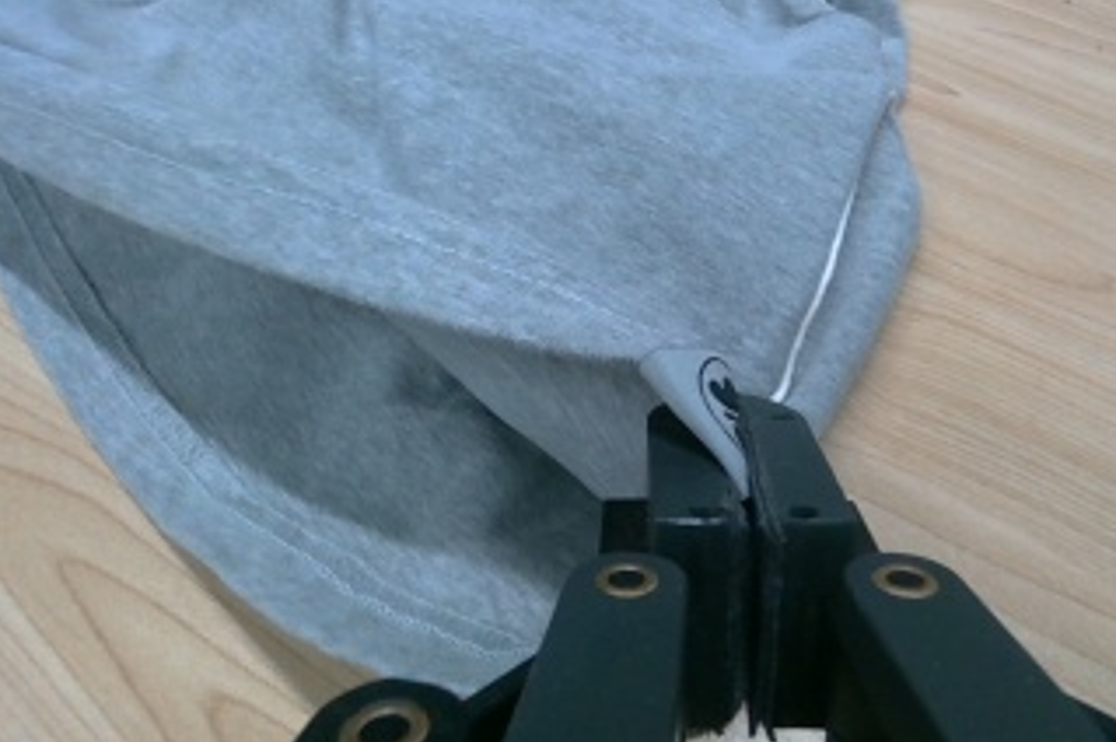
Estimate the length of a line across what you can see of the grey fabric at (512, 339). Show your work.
Real size ~ 21.7 cm
Opposite edges: (33, 339), (869, 339)
Apparent size = 869 - 33 = 836 px
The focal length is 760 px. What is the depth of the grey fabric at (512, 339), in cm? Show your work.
Distance = focal length * real size / apparent size = 760 * 21.7 / 836 = 19.7 cm
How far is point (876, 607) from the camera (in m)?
0.067
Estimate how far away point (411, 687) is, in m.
0.061
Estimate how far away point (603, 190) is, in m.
0.211
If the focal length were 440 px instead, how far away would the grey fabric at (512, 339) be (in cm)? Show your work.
Distance = focal length * real size / apparent size = 440 * 21.7 / 836 = 11.4 cm
